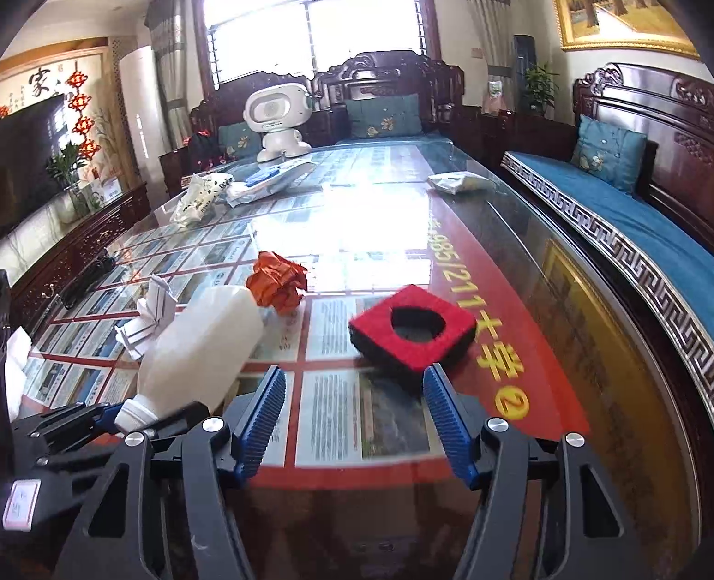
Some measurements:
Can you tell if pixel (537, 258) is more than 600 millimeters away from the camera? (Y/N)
N
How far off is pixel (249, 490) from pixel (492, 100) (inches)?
82.6
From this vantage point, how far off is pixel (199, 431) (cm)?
6.6
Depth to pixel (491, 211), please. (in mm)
394
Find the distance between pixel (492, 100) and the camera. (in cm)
139.7
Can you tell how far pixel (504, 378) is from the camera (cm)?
17.1
